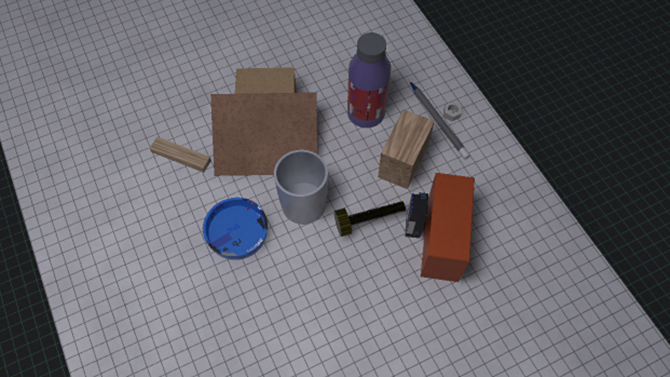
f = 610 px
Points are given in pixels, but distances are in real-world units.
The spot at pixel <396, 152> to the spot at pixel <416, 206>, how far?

around 6.9 cm

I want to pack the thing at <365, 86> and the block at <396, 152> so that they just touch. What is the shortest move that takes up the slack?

around 2.7 cm

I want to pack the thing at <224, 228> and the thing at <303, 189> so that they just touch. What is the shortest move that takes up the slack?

around 1.9 cm

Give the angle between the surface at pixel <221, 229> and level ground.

around 0°

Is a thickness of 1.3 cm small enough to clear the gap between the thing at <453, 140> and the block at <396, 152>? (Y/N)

Y

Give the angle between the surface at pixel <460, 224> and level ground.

around 0°

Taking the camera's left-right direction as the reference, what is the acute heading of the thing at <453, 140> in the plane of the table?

around 61°

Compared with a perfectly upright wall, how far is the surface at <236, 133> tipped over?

around 56°

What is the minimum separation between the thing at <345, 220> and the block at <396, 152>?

around 2.4 cm

